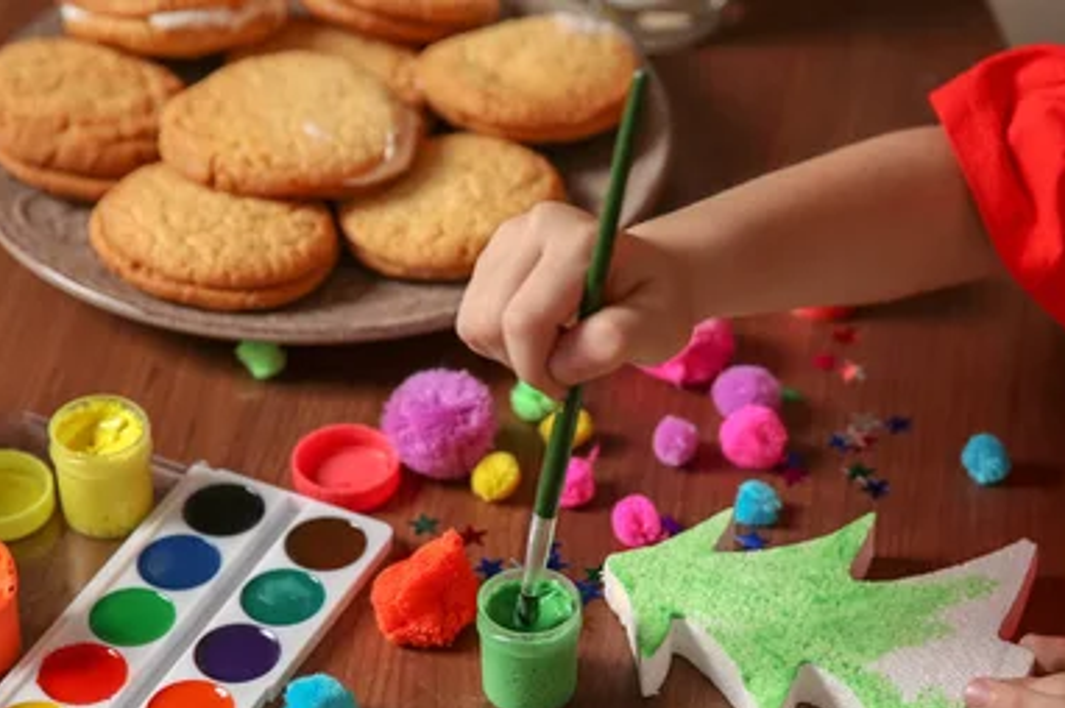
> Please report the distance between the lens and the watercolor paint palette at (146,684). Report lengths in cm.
86.9cm, roughly.
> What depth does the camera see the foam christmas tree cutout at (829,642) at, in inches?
Depth: 34.6in.
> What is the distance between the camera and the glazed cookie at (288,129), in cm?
I'd say 101.7cm.
